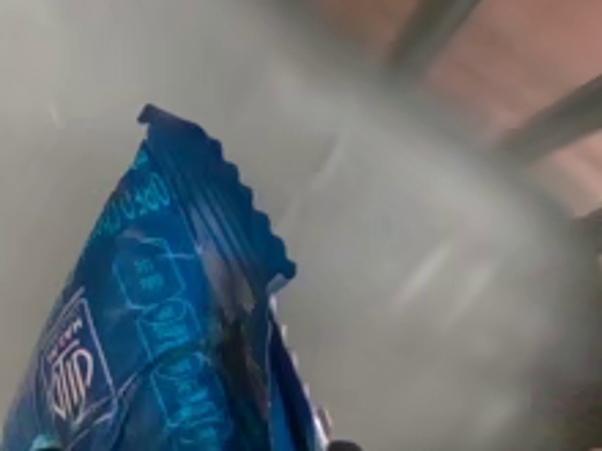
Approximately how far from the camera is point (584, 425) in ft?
0.93

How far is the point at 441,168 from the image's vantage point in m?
0.28

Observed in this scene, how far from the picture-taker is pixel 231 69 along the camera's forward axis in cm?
27.0

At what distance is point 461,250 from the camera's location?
0.27m

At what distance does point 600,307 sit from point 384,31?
0.354ft

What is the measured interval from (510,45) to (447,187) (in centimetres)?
4.7

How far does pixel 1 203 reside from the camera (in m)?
0.27

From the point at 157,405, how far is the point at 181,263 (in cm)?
1.5

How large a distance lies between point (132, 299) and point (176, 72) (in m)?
0.19

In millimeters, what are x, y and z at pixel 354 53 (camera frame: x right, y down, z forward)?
(15, -52, 271)

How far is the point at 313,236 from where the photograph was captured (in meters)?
0.27

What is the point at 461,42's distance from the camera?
0.28 meters

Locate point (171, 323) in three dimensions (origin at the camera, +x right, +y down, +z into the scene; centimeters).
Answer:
(-1.3, 0.9, 8.5)

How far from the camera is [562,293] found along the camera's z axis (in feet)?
0.95

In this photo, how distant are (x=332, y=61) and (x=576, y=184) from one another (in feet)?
0.28

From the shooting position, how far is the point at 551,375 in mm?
283

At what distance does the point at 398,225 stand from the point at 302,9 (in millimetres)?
71

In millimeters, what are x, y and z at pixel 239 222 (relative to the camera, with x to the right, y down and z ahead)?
(-7, 0, 95)
